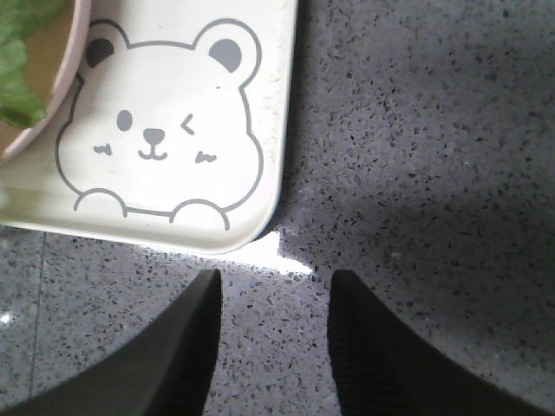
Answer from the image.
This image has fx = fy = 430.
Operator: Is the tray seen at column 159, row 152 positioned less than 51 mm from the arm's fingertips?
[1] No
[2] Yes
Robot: [1] No
